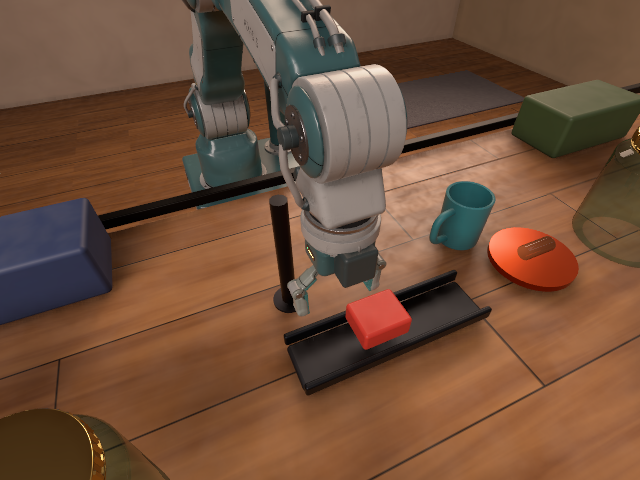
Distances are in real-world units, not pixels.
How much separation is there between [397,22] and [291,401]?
4.66m

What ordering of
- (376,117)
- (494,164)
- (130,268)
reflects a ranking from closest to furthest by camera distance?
(376,117)
(130,268)
(494,164)

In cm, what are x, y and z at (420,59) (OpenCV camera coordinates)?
(109.6, -196.9, 397.8)

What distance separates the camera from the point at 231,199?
84.8 cm

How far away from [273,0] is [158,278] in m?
0.40

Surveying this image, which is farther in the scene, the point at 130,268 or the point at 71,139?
the point at 71,139

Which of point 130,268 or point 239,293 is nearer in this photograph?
point 239,293

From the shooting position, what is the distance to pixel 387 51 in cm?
418.5

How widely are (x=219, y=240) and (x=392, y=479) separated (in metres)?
0.40

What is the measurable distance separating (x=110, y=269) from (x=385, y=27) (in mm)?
4458

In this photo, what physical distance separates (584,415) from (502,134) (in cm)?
62.4

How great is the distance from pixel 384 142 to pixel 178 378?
13.94 inches

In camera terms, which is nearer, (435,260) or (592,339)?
(592,339)

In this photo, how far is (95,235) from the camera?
0.51m

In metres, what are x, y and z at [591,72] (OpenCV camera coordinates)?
(2.381, -1.469, 3.198)

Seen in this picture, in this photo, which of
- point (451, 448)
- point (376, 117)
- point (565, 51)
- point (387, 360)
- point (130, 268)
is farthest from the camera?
point (565, 51)

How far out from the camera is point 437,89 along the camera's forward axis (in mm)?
3347

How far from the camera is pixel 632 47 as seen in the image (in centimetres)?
287.6

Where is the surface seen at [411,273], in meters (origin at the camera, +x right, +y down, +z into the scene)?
(0.133, 0.049, 0.530)

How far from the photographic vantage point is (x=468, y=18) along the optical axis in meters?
4.23

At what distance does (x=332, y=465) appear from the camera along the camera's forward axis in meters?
0.35

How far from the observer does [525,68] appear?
3747mm

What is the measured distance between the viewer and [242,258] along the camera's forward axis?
556mm
